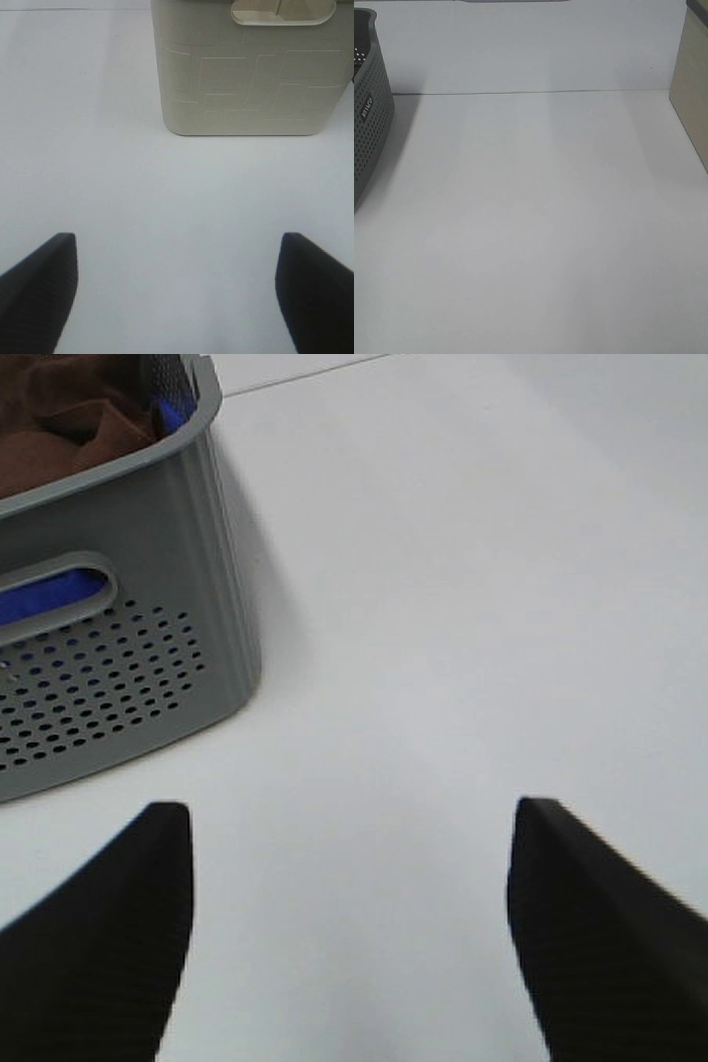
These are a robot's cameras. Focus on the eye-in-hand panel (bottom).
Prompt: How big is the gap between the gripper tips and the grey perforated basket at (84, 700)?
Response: Distance is 29.8 centimeters.

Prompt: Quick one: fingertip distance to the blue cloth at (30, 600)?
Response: approx 26.6 centimeters

